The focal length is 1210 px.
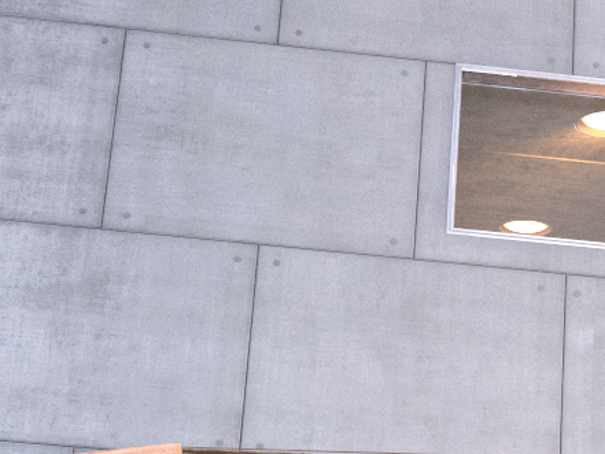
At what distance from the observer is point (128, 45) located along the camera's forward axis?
13.4 feet

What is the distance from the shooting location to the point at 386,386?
12.4ft

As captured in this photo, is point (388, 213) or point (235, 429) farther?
point (388, 213)

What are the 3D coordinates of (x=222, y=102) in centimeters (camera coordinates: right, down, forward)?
(-26, -41, 404)

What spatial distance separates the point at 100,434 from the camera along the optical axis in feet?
12.1

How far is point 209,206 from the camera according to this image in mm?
3926

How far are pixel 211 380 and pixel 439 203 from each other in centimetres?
94

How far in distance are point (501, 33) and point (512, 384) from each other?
1.21 m

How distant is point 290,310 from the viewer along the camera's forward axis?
12.6 ft

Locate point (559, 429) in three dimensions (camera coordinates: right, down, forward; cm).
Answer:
(81, 64, 377)

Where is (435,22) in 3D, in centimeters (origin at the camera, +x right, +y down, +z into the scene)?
(45, -69, 418)

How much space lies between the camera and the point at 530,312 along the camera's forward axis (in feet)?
12.7

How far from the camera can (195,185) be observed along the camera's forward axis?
3.94 m

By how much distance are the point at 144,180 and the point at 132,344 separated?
54 cm

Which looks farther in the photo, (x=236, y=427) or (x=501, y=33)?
(x=501, y=33)

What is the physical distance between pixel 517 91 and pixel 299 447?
4.83ft

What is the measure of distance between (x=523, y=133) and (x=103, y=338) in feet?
5.19

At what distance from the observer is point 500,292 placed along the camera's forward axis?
12.8ft

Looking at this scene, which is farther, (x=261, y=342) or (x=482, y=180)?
(x=482, y=180)

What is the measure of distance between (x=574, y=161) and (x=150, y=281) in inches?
59.1

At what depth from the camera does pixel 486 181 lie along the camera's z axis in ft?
13.5
